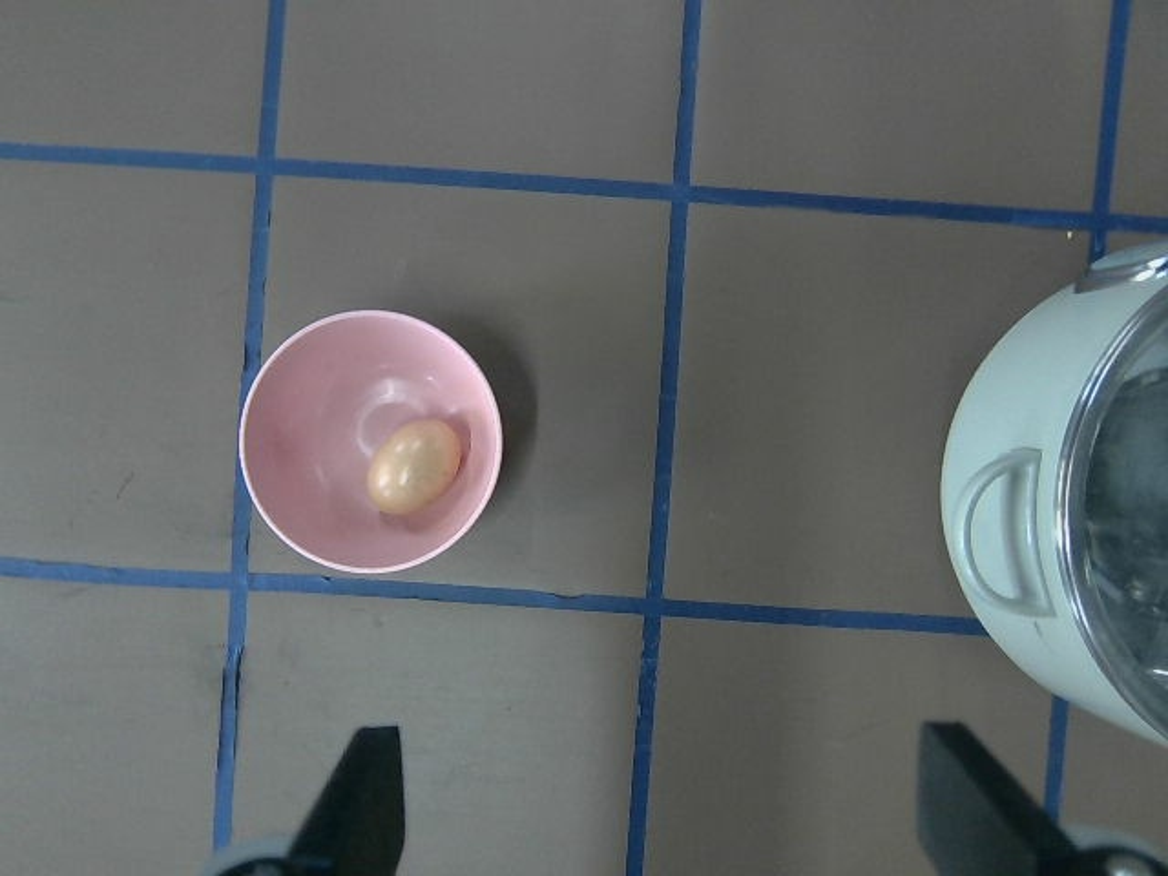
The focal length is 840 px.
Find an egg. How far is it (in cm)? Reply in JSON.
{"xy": [415, 464], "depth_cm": 45.2}
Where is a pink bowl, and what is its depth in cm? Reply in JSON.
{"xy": [354, 375], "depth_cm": 46.7}
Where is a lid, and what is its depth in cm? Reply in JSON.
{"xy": [1114, 466], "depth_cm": 44.1}
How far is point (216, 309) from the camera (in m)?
0.487
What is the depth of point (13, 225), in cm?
48.7
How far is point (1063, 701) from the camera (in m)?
0.487
